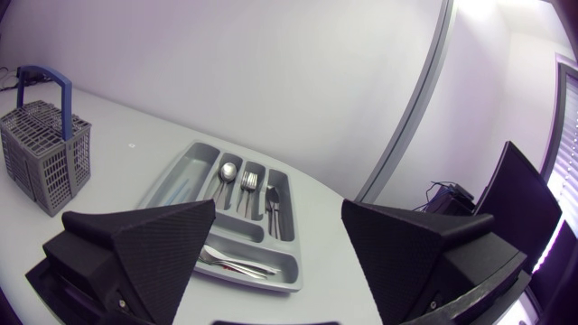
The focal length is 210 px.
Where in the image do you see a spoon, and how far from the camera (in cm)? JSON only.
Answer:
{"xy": [228, 171], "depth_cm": 51.9}

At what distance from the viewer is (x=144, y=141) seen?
502mm

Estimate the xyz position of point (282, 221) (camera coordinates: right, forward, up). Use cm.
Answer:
(0.3, 43.5, -15.3)

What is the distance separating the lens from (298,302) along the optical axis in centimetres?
26.9

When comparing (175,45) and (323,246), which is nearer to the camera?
(323,246)

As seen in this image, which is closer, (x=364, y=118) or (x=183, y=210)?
(x=183, y=210)

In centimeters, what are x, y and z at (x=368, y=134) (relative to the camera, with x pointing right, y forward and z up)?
(39.0, 86.0, 8.1)

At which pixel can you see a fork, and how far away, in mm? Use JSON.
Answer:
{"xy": [250, 181], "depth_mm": 537}

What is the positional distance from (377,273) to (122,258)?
8.7cm

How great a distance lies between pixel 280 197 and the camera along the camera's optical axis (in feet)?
1.74

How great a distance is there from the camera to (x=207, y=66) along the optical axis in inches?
26.09

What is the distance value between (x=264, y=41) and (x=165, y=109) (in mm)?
452

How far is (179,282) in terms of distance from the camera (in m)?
0.06

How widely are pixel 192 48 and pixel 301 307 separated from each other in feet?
2.64

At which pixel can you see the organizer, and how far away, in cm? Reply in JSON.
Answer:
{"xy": [167, 184], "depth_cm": 36.4}

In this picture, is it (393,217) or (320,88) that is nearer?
(393,217)

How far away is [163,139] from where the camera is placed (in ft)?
1.85

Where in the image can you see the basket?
(45,154)

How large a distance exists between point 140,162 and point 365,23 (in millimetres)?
912

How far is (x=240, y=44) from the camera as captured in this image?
651 millimetres

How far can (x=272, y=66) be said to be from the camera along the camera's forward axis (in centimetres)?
69.9
